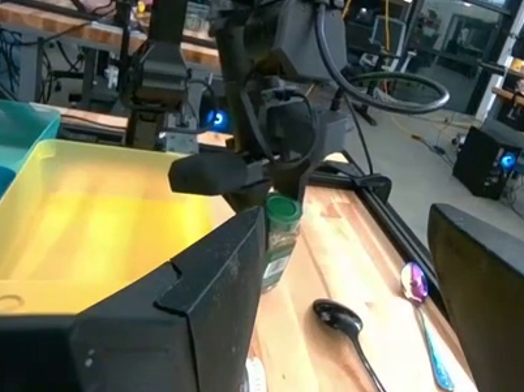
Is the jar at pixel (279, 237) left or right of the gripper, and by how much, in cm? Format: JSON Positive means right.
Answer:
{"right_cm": -4.7}
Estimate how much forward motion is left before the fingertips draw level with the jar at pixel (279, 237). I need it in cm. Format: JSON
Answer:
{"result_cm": 26.5}
